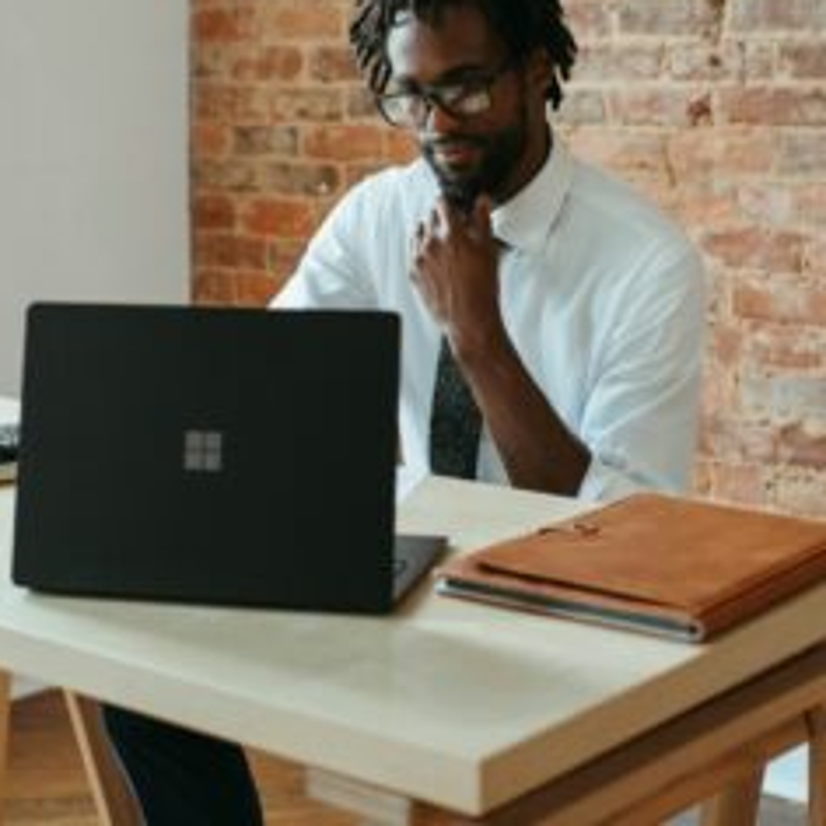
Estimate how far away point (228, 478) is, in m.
1.804
